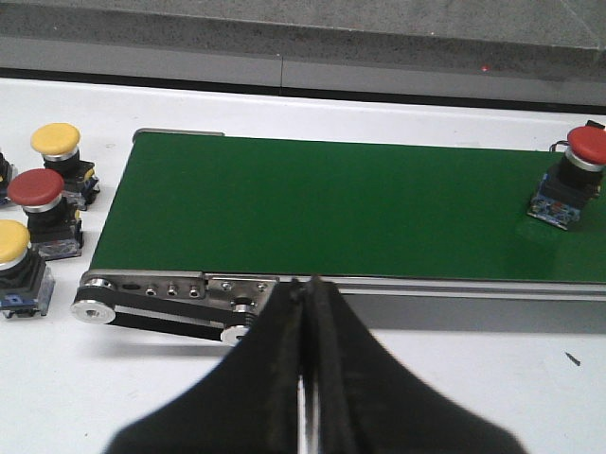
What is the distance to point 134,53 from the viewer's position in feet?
1.81

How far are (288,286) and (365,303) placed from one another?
0.973 feet

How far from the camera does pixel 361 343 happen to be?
3.24 inches

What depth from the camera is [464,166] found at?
0.42m

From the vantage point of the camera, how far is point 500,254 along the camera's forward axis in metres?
0.35

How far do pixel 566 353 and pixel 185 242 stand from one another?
31.5cm

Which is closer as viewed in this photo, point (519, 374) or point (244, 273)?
point (244, 273)

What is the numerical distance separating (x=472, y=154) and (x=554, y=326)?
0.16 m

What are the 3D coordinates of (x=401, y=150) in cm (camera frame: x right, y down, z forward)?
(9.0, -5.1, 42.6)

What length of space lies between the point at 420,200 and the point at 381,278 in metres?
0.09

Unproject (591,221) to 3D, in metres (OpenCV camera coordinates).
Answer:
(0.235, 0.013, 0.383)

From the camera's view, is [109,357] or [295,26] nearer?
[109,357]

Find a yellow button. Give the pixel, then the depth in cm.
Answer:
(58, 144), 38.7 cm

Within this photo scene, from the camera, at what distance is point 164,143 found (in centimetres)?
40.6

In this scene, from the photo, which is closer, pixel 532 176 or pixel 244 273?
pixel 244 273

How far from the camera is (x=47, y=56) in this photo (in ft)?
1.82

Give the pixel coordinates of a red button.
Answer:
[569, 180]

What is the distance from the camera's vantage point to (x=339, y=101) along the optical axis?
597mm

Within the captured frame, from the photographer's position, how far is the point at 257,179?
386 mm
